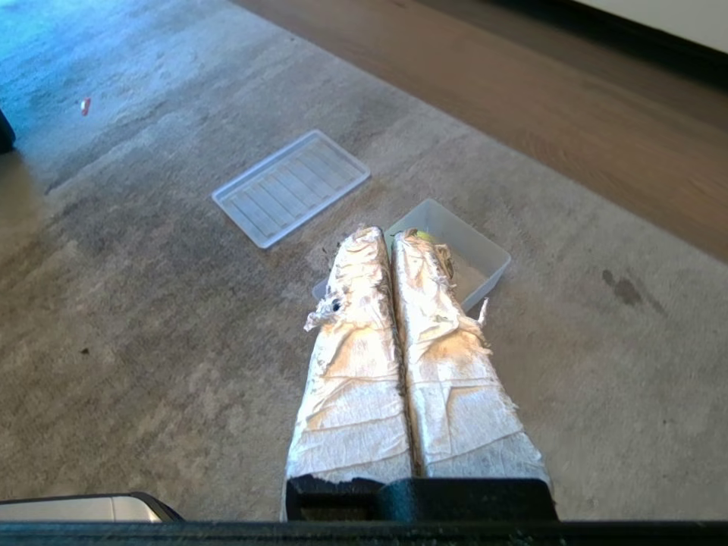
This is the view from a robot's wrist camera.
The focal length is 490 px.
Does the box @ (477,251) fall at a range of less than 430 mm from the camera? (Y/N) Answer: N.
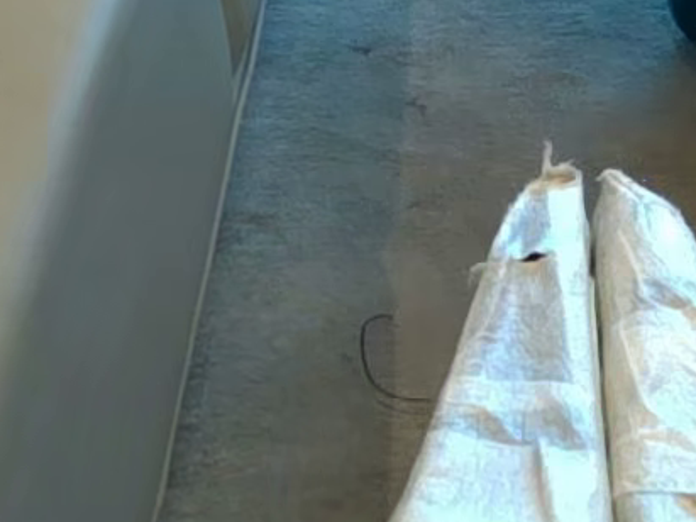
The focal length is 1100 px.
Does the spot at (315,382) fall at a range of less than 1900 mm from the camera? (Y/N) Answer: Y.
